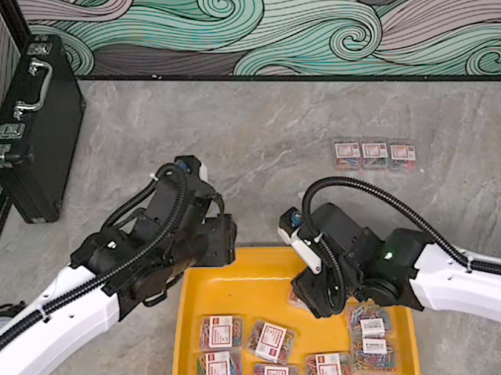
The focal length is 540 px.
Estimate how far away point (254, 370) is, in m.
0.81
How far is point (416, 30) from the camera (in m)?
1.19
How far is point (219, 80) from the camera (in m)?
1.24
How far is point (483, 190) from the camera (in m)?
1.05
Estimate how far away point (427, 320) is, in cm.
88.2
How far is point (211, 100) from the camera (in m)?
1.21
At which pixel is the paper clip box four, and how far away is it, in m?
(219, 333), 0.840 m
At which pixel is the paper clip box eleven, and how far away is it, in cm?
(346, 154), 106.7 cm
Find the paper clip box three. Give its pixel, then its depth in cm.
(375, 155), 107.4 cm
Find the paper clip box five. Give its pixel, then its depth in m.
(269, 341), 0.831 m
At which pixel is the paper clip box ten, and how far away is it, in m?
(370, 356), 0.827 m
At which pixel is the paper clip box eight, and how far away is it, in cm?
(330, 371), 80.4 cm
